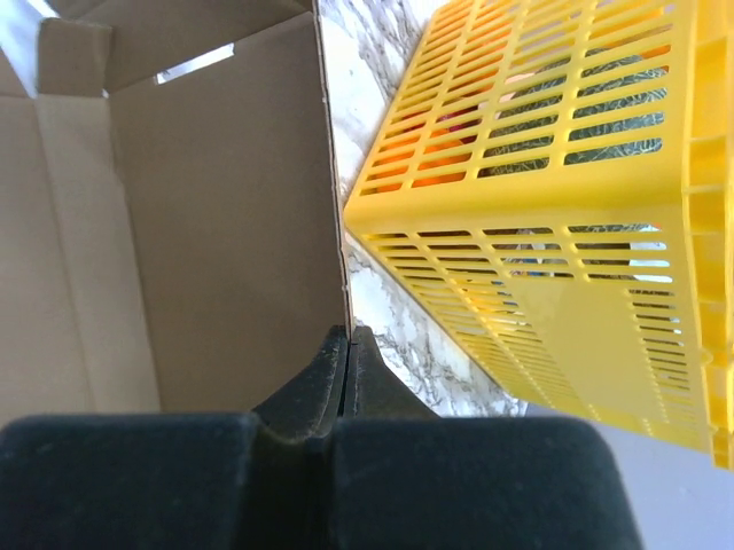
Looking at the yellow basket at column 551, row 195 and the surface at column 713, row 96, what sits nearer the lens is the surface at column 713, row 96.
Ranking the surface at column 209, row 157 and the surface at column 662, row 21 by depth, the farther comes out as the surface at column 662, row 21.
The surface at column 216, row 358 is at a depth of 197 millimetres.
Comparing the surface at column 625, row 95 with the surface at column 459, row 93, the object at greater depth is the surface at column 459, row 93.
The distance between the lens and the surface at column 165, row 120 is 188 millimetres.
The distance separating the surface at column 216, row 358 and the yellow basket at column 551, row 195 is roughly 173 millimetres.
